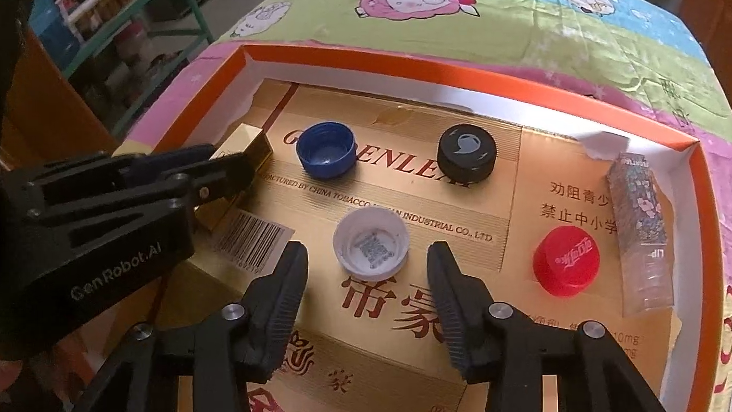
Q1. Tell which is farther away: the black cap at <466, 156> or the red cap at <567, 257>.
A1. black cap

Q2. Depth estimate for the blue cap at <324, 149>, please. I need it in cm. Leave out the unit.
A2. 16.4

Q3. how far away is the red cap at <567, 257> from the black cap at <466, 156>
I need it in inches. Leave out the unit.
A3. 2.6

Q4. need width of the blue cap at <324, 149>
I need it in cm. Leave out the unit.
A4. 2.9

